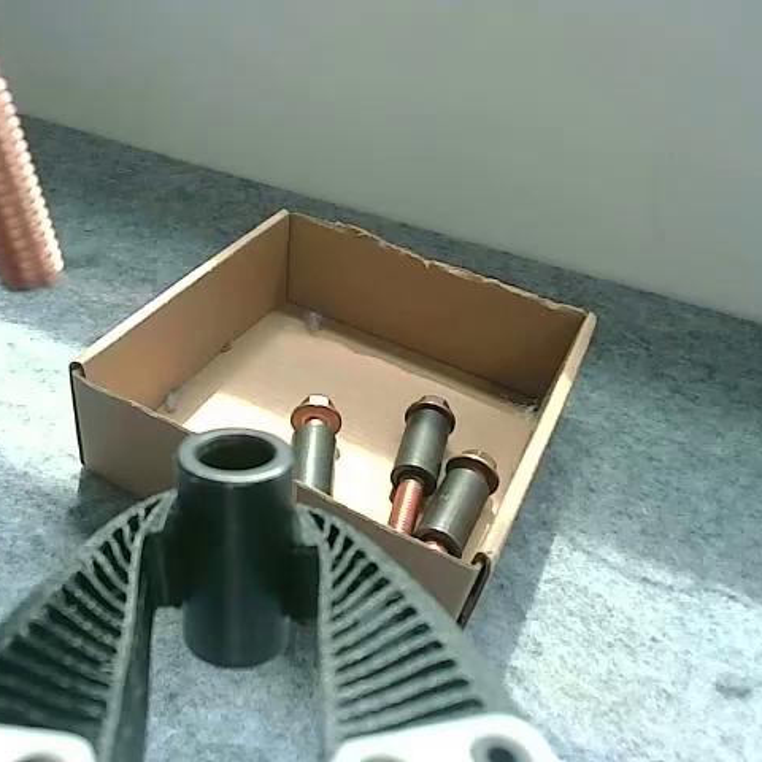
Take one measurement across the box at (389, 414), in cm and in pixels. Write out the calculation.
Physical size ≈ 15.2 cm
Opposite edges: (135, 314), (534, 471)
Apparent size = √((534 − 135)² + (471 − 314)²) = 429 px
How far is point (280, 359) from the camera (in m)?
0.338
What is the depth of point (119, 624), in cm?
9.2
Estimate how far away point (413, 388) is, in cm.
33.1
